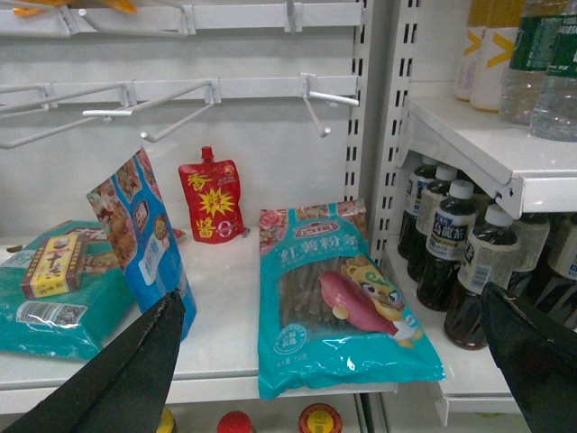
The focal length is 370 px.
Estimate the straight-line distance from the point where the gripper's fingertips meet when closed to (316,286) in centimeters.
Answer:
39.5

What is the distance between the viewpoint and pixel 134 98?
0.568 meters

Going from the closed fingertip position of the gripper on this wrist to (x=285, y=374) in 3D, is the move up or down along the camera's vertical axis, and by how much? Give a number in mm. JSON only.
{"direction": "down", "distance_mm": 141}

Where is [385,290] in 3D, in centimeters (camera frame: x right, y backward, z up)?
(12.2, -49.3, -8.9)

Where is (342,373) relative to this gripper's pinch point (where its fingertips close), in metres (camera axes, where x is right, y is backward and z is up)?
(0.042, -0.291, -0.140)

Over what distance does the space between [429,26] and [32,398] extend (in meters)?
0.740

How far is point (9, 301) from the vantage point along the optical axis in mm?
437

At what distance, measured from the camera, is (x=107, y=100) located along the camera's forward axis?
1.852 ft

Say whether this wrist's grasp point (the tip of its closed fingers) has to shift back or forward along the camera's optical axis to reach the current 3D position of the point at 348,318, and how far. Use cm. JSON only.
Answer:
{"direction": "forward", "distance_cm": 33.4}

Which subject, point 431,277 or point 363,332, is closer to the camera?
point 363,332

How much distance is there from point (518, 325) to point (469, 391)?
450mm

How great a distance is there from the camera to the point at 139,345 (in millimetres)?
75

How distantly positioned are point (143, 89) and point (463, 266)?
53.7 cm

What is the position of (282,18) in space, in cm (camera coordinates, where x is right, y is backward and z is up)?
(-1.9, -52.4, 30.0)

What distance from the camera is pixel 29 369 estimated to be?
43.2 centimetres

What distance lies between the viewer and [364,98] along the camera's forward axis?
62.4 cm

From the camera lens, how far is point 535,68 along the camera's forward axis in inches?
16.03

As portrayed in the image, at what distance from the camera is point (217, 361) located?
0.436 metres

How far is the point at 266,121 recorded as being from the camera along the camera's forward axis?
62.3 centimetres

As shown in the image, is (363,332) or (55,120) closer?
(363,332)

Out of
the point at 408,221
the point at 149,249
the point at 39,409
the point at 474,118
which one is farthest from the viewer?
the point at 408,221

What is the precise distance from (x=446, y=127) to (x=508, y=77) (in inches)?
3.82

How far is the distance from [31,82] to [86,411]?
67.3 centimetres

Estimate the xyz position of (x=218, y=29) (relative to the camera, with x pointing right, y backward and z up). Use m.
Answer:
(-0.116, -0.544, 0.295)

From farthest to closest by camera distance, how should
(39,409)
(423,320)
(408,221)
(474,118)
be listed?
1. (408,221)
2. (423,320)
3. (474,118)
4. (39,409)

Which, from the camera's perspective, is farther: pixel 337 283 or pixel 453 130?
pixel 337 283

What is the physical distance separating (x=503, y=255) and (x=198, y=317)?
1.318 feet
